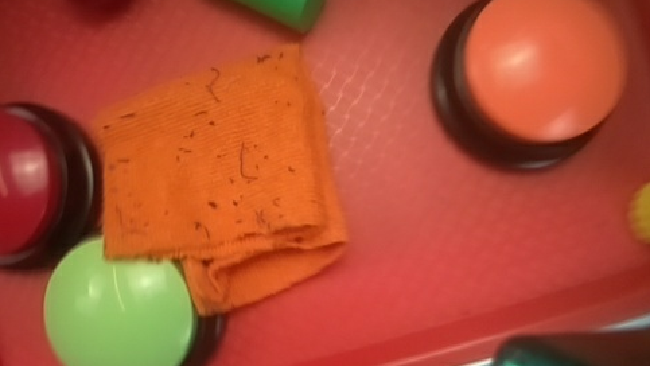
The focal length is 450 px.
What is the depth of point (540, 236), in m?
0.222
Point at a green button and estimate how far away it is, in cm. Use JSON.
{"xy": [121, 320], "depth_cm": 19.1}
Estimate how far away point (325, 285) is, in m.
0.224
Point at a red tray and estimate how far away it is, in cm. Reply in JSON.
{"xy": [468, 253], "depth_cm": 22.3}
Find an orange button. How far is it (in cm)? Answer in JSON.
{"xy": [544, 49], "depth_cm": 18.7}
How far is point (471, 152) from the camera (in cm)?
22.3
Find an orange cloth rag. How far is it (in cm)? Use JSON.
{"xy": [217, 179], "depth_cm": 20.5}
